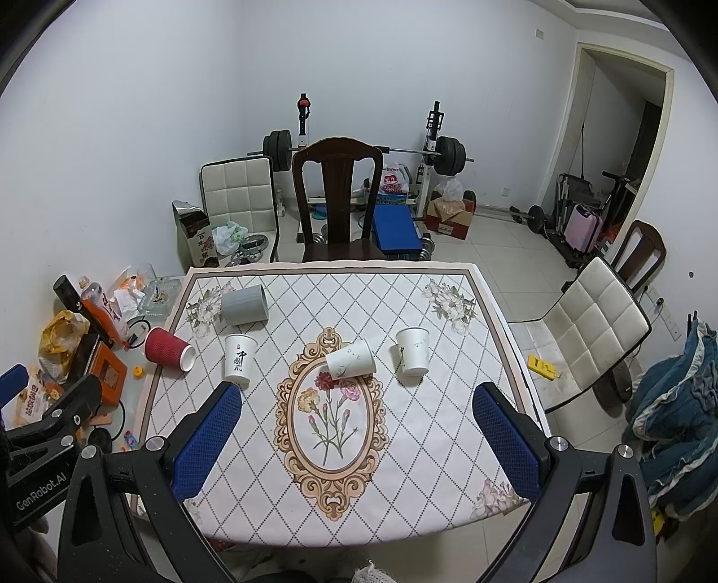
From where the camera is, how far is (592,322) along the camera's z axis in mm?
807

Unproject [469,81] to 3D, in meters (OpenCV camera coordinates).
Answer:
(0.960, -1.881, 1.624)

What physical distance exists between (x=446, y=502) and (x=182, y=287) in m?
0.860

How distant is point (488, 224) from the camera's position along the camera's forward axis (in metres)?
2.542

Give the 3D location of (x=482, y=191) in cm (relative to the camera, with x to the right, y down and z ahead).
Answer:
(131.5, -117.6, 250.6)

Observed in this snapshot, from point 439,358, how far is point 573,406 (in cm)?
127.1

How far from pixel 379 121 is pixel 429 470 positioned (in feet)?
7.715

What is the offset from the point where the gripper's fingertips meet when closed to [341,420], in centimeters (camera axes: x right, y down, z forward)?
(-3.0, 18.9, 37.1)

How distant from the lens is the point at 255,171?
1.250m

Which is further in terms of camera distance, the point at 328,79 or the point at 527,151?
the point at 527,151

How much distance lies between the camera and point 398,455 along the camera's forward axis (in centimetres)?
45.5

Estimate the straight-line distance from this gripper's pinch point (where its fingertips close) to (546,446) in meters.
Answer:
0.089

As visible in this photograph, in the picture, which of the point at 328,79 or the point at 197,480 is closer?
the point at 197,480

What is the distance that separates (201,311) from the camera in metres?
0.662

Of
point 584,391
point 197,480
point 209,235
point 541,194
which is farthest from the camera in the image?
point 541,194

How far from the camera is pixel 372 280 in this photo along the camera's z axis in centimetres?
76.6

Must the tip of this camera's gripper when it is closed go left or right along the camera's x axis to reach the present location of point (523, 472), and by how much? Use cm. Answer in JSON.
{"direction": "right", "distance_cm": 5.2}

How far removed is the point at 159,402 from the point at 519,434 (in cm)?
66.3

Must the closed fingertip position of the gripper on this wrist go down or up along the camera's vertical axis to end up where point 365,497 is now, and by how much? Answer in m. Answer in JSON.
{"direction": "down", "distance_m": 0.303}

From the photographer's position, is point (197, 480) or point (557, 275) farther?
point (557, 275)

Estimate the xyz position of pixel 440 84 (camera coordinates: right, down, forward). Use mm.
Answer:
(696, -1810, 1660)

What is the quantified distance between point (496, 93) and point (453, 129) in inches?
23.12

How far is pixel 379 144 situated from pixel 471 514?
2.461 m

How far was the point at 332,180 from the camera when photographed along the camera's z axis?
1.211 meters

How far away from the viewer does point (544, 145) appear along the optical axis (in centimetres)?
204.3

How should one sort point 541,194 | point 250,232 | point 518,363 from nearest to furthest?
point 518,363 → point 250,232 → point 541,194

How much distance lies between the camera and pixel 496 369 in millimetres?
586
